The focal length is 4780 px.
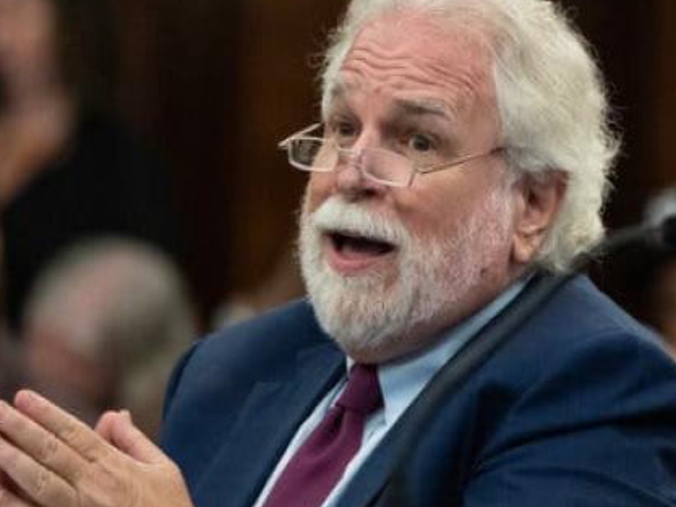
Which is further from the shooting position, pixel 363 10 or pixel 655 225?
pixel 363 10

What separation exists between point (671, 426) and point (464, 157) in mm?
511

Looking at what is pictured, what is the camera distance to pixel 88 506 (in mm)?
5160

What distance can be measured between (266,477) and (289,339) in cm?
44

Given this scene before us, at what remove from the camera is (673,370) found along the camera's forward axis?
544 centimetres

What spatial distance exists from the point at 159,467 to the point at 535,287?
710 mm

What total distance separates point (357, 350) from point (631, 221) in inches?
278

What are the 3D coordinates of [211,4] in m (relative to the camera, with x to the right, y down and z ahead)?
(-0.34, -0.66, 12.72)

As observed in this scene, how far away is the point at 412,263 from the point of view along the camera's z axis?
5687 mm

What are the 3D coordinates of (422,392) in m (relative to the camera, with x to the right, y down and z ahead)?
(0.10, 0.17, 5.69)

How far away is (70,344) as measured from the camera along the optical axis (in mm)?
9869

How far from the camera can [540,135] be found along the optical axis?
579 centimetres

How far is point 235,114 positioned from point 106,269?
9.81 ft

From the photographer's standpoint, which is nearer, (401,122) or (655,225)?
(655,225)

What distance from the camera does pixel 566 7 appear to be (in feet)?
40.2

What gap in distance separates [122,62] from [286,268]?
3.65ft

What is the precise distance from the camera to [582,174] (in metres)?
5.90

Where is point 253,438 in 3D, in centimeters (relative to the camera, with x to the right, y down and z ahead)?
(-11, 23, 600)

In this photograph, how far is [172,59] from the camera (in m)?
12.7

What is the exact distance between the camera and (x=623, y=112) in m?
12.6
